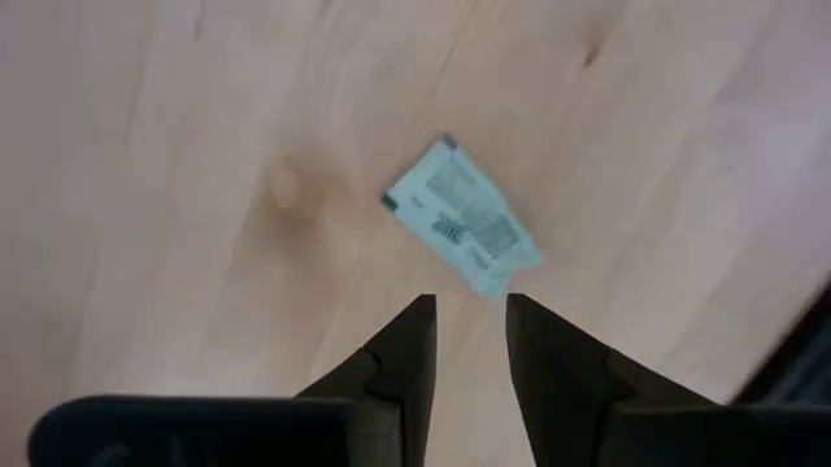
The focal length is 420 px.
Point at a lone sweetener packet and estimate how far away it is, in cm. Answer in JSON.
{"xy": [462, 217], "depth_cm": 16.4}
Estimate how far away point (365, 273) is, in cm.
17.1
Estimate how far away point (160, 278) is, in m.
0.169
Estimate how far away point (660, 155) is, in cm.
16.1
